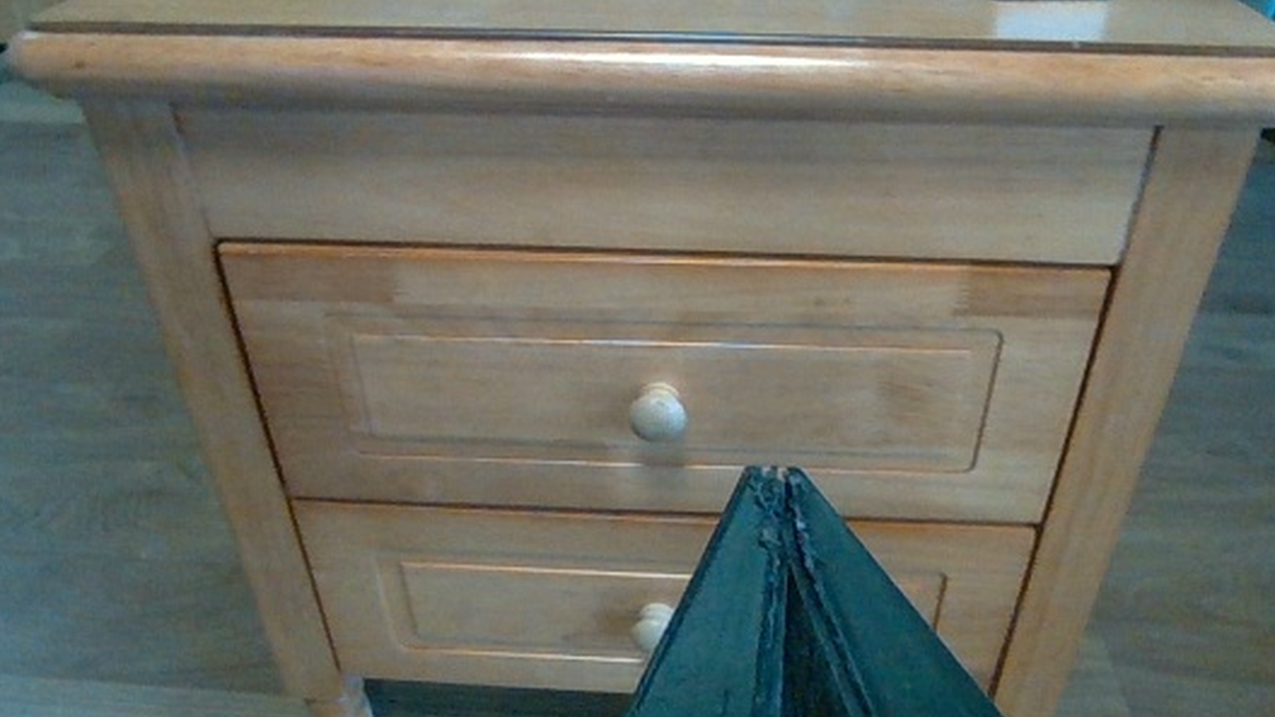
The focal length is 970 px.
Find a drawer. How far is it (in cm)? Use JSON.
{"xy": [423, 377], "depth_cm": 43.5}
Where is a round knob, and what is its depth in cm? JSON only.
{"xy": [660, 418], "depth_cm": 42.0}
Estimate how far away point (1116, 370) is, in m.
0.42
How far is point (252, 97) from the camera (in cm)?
35.7
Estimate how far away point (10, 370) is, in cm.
102.7
